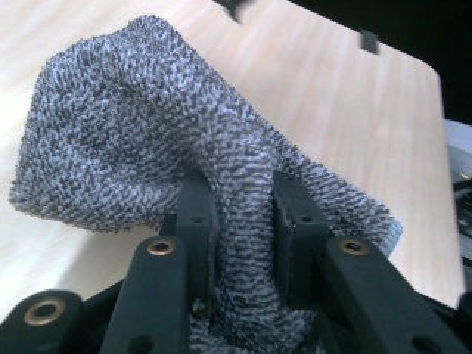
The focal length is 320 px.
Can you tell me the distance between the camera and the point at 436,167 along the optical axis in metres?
0.284

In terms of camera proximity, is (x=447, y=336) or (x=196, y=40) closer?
(x=447, y=336)

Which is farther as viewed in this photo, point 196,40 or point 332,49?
point 332,49

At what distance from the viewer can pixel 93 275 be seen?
149 mm

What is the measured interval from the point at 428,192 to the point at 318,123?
10.0 centimetres

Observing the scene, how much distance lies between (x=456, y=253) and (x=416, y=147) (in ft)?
0.332

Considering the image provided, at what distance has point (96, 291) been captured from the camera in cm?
14.6

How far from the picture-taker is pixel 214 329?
8.3cm

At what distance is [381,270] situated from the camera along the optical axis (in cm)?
6.3

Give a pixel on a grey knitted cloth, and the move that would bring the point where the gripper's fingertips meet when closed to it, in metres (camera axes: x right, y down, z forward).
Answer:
[137,147], offset (-0.028, -0.016, -0.022)

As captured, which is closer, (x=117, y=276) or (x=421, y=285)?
(x=117, y=276)

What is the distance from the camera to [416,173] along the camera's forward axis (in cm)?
27.1

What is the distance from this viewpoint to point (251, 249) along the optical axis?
0.082 meters

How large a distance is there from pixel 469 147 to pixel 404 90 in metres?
1.472

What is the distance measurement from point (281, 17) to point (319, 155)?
207 mm

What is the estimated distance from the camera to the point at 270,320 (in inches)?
3.16

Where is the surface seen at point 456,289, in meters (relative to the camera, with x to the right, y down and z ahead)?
(0.138, 0.071, 0.212)

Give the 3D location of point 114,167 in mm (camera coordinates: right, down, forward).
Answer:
(-37, -3, 93)
